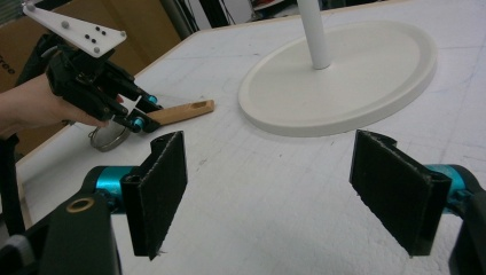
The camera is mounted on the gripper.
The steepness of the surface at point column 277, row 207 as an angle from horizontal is 0°.
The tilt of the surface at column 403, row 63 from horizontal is 1°.
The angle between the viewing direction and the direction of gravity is 54°.
